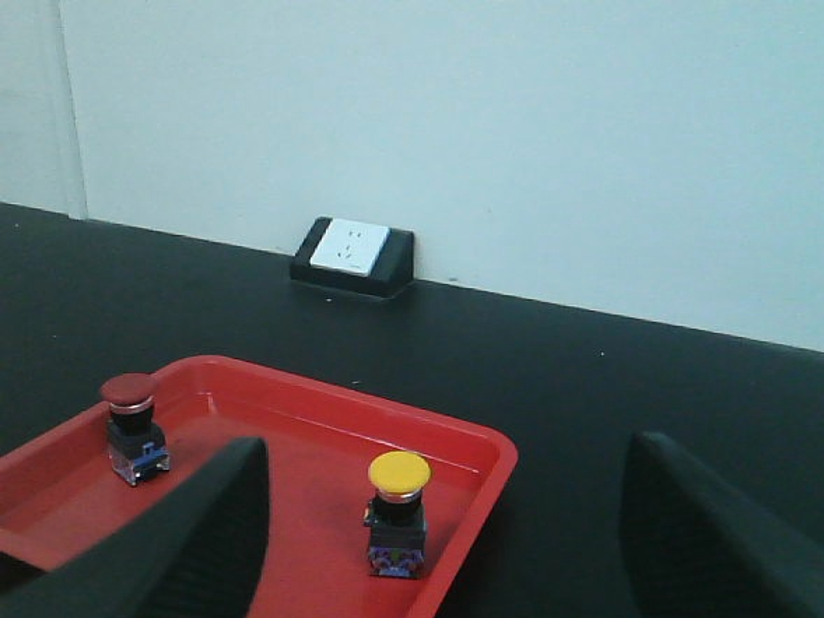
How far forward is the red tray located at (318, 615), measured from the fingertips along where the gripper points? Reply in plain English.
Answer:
Only counting the approach direction, the red tray located at (318, 615) is forward of the fingertip plane by 225mm.
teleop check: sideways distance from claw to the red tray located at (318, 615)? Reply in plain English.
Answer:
Centering the tool tip on the red tray located at (318, 615) calls for a sideways translation of 74mm left.
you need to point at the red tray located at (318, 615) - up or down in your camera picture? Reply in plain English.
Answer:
Per the wrist feed, pointing the jaws at the red tray located at (318, 615) needs a move down.
